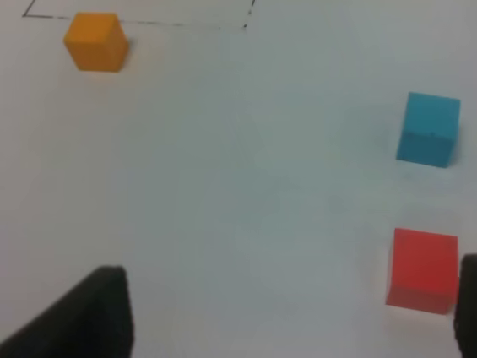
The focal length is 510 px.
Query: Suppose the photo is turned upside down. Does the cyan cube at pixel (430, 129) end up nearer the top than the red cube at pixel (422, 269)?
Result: No
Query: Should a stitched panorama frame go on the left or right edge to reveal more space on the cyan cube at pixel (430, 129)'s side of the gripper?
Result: Right
